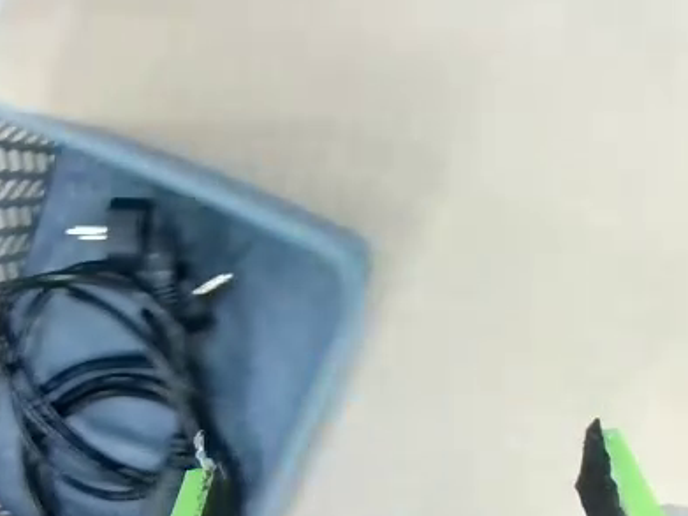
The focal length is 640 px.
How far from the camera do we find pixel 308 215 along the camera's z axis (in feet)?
1.111

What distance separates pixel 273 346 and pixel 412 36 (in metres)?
0.183

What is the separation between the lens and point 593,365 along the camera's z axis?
12.79 inches

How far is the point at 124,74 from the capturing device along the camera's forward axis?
34.9cm

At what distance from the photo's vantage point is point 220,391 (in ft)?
1.176

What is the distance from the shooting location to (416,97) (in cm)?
32.4

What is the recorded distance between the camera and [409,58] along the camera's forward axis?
1.055ft

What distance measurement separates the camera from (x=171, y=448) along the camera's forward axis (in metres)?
0.353

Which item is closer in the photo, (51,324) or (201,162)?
(201,162)

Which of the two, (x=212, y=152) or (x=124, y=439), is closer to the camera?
(x=212, y=152)

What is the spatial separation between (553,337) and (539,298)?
23 millimetres

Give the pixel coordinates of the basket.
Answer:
(333, 268)

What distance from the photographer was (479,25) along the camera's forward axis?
313 millimetres

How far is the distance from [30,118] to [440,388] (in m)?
0.244

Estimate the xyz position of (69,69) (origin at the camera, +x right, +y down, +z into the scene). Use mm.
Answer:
(-165, -118, 354)

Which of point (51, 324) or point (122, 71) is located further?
point (51, 324)

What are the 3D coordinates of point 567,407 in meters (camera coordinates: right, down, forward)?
(0.124, 0.080, 0.330)

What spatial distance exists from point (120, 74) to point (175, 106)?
42 mm
